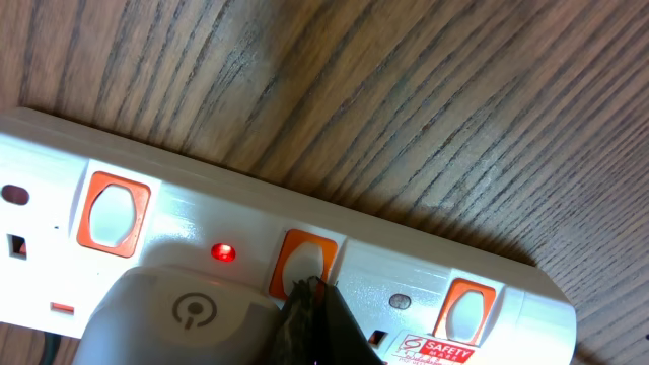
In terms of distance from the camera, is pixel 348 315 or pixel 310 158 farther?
pixel 310 158

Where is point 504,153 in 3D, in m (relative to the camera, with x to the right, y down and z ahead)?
(0.059, -0.009, 0.105)

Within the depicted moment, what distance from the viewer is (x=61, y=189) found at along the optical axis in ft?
0.277

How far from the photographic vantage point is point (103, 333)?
0.217 ft

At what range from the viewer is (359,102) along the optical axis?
97mm

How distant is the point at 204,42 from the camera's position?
0.090 metres

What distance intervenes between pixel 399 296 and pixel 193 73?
90 mm

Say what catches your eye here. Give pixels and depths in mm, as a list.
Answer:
- white adapter [184,308]: 72 mm
- socket [204,204]: 89 mm
- red light [221,251]: 92 mm

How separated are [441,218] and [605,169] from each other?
0.179 ft

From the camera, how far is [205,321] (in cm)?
7.1

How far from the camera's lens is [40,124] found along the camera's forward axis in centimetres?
9.0

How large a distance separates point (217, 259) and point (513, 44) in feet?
0.334

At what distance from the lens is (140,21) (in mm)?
88

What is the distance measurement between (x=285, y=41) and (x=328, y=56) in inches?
0.49

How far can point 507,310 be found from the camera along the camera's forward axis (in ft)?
0.343

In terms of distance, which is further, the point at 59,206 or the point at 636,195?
the point at 636,195

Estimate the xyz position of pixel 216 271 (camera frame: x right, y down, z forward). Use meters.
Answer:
(-0.030, 0.026, 0.093)
